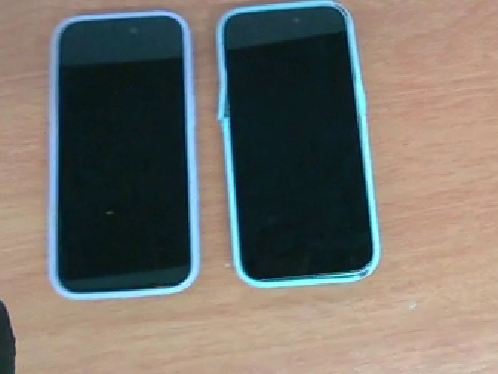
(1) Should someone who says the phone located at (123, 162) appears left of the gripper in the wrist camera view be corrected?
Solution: No.
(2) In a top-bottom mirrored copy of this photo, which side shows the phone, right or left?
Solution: Left.
